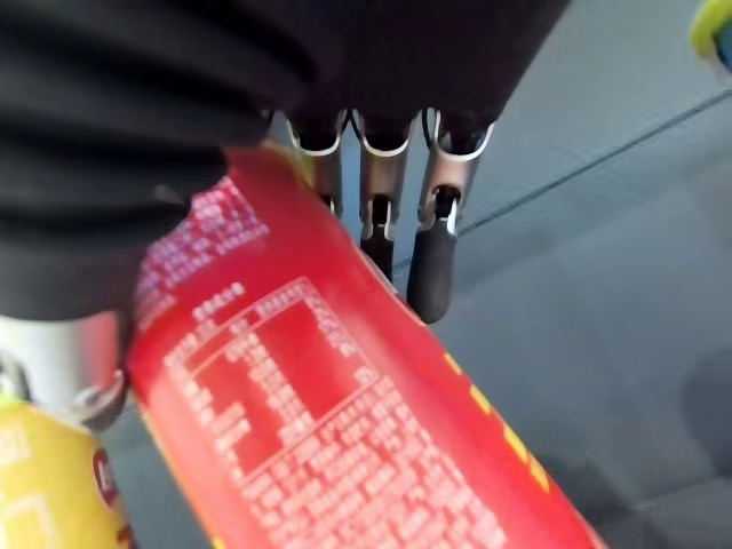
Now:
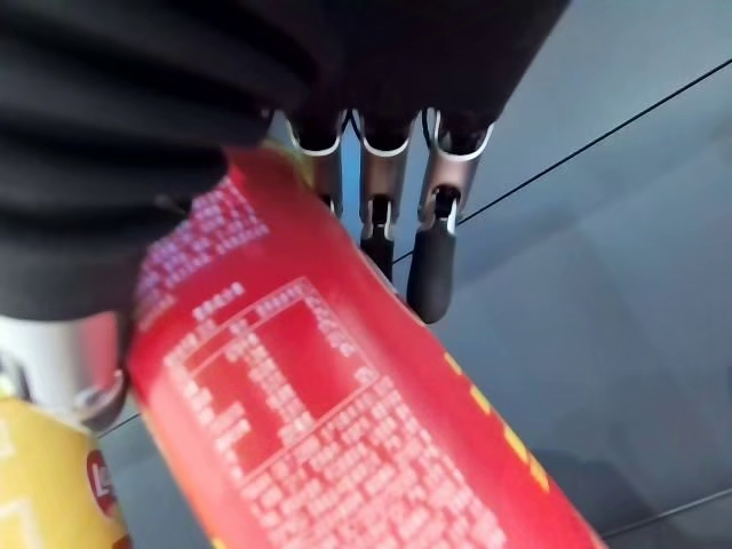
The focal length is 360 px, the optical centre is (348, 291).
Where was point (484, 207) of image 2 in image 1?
[480, 222]
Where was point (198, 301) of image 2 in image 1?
moved
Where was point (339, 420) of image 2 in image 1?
moved
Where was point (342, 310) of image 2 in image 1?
moved
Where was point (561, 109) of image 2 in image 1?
[557, 128]
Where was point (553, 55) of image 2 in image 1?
[552, 75]
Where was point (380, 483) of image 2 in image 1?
moved
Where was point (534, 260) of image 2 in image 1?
[526, 271]
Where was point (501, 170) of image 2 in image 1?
[498, 185]
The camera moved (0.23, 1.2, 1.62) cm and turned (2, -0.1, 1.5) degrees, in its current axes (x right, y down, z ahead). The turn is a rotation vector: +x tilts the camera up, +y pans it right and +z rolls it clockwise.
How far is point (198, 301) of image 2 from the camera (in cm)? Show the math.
Match in image 1: it moved, so can't triangulate
Depth ≈ 7.6 cm
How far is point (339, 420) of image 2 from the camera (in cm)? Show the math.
Match in image 1: it moved, so can't triangulate
Depth ≈ 6.8 cm
